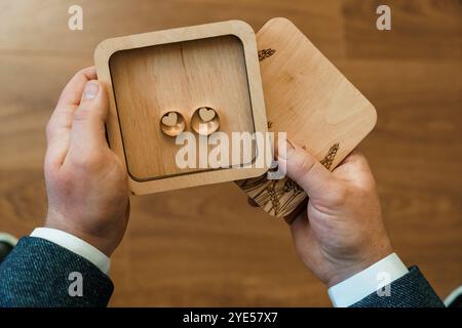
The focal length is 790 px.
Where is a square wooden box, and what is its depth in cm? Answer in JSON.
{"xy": [181, 90], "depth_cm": 65.4}
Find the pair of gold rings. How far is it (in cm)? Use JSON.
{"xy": [197, 122], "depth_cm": 65.6}
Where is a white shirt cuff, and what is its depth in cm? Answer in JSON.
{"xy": [75, 246], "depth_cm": 62.7}
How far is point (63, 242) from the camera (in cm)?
62.6
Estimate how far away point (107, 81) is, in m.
0.634
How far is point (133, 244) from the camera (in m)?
0.859
